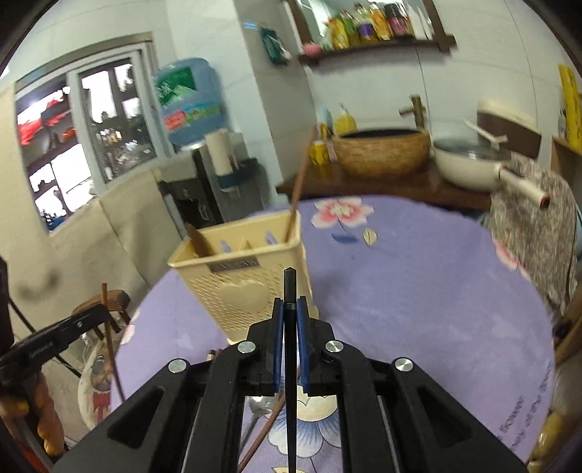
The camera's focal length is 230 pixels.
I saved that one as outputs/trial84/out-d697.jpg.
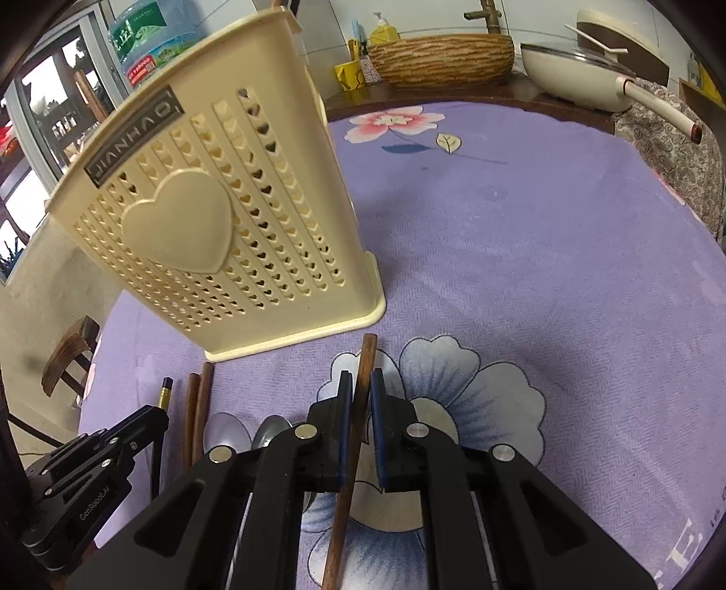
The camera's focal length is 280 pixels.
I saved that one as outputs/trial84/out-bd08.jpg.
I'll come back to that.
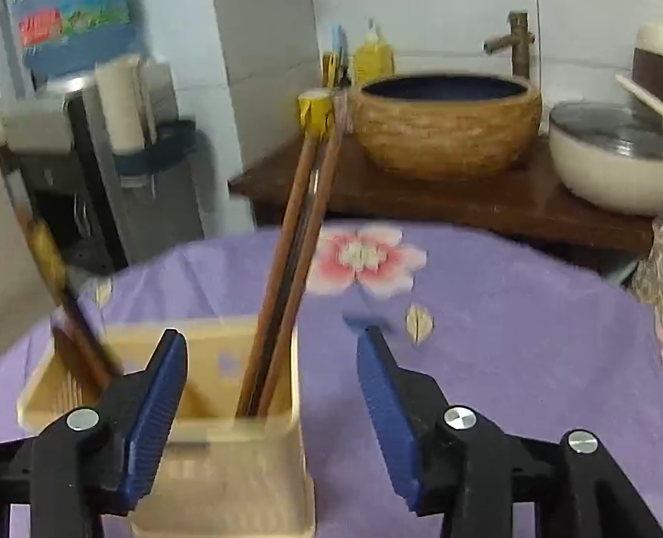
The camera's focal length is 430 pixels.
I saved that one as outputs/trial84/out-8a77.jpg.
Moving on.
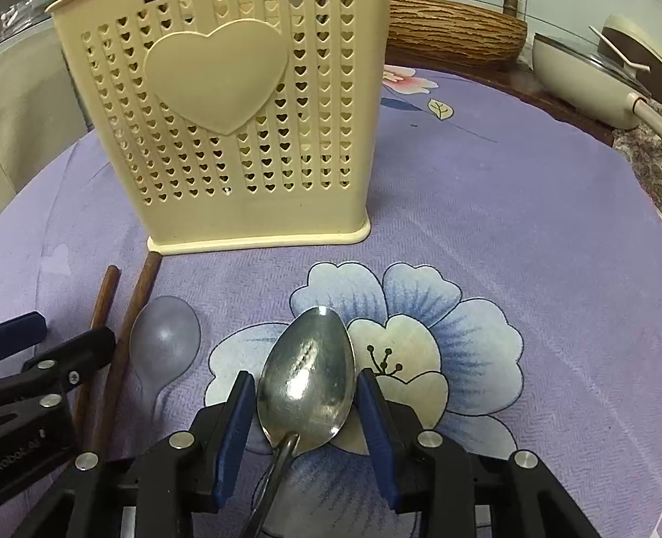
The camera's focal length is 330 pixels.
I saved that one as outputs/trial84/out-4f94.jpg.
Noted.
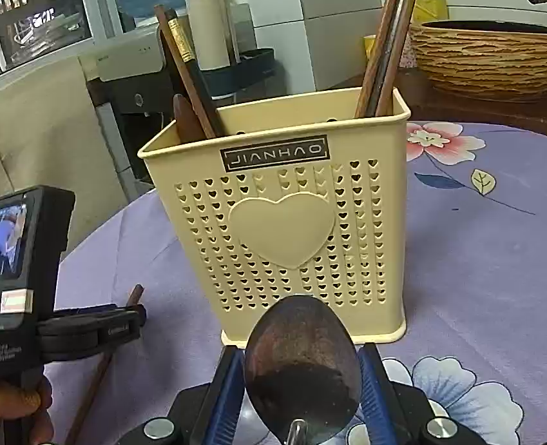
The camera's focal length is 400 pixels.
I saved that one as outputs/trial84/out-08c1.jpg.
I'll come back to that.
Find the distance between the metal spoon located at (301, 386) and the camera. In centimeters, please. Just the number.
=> 10.8
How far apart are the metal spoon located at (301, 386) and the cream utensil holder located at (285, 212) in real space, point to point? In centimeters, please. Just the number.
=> 11.3
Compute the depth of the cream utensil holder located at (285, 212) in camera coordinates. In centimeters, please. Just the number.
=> 20.9
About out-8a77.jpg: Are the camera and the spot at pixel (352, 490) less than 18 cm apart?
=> nope
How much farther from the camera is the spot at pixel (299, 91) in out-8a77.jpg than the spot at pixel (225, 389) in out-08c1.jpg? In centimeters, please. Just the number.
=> 92.7
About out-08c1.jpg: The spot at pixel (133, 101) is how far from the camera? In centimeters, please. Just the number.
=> 92.3
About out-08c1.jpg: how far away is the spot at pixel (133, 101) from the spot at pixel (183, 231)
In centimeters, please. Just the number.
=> 81.9
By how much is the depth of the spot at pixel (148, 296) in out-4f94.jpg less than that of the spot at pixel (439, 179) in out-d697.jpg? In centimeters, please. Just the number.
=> 46.1
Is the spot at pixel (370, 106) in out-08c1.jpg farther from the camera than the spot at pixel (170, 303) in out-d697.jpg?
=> nope
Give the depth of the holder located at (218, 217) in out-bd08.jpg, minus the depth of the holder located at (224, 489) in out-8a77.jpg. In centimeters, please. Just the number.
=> -10.9
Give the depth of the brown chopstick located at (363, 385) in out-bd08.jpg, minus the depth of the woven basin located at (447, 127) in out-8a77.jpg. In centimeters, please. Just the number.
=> -50.7
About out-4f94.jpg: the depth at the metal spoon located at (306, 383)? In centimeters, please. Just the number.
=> 11.1
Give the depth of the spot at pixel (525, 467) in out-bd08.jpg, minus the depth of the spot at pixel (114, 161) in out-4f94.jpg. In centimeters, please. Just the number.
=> -7.3
